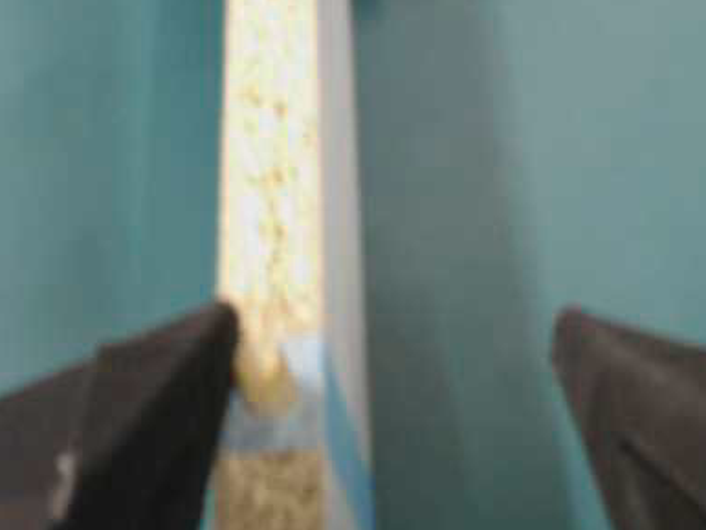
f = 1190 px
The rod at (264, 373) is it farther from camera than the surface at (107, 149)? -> nope
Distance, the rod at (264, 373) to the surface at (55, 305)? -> 2.4 inches
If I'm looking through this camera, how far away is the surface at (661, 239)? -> 8.0 inches
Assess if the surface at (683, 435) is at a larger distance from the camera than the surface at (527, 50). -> nope
